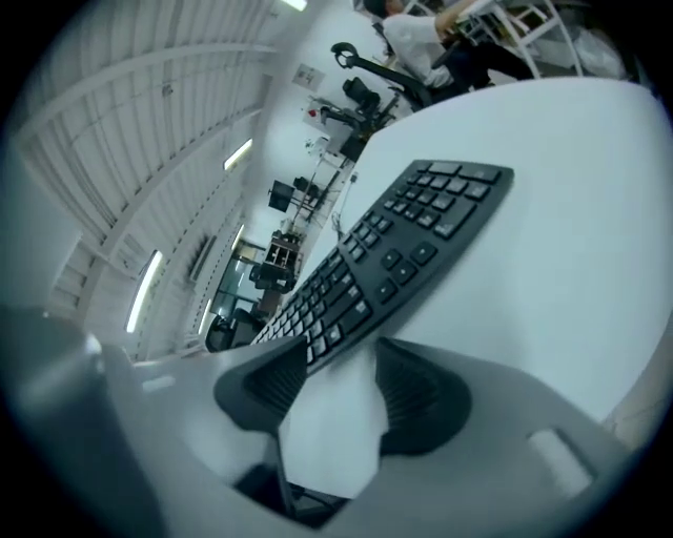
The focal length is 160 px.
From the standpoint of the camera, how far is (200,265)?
129.98 inches

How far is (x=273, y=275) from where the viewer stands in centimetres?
274.9

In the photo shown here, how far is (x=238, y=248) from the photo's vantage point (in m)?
5.103

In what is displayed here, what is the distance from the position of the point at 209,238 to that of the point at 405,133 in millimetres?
5296

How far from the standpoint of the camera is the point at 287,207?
5.203m

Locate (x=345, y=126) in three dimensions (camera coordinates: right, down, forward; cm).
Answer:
(11.6, -284.8, 269.5)

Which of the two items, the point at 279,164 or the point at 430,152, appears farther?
the point at 279,164

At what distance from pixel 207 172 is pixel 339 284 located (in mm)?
4107

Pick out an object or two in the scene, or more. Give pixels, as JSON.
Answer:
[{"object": "keyboard", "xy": [421, 236]}]

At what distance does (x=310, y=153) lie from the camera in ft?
9.525

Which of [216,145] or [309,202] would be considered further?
[309,202]

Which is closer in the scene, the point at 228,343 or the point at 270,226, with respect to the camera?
the point at 228,343

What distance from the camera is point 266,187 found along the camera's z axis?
187.62 inches

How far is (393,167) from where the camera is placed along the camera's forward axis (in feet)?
0.797

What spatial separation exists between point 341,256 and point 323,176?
482.0cm

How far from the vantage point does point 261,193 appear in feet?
16.472

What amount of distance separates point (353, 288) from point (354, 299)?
13mm

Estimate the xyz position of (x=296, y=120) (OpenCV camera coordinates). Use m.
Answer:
(-1.050, -3.444, 2.973)
